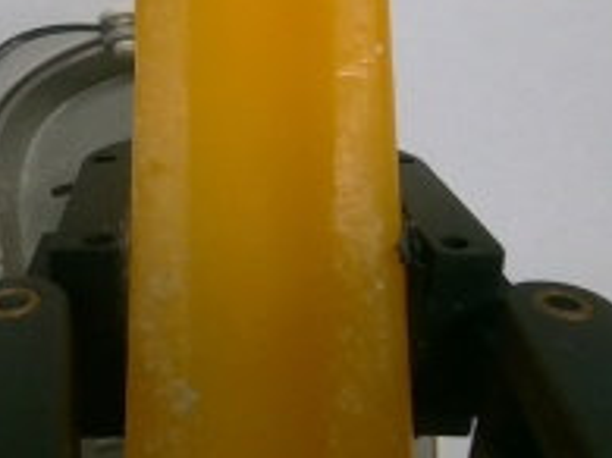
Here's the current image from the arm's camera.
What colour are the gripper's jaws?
They are black or very dark grey.

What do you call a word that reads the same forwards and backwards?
A palindrome

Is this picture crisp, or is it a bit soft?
It's a bit soft and grainy, without much fine detail.

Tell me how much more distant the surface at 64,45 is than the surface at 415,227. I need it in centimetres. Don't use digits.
five centimetres

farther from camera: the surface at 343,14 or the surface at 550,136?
the surface at 550,136

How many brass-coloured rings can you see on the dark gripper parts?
There are two, one on each side.

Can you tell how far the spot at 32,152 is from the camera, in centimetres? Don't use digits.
fifteen centimetres

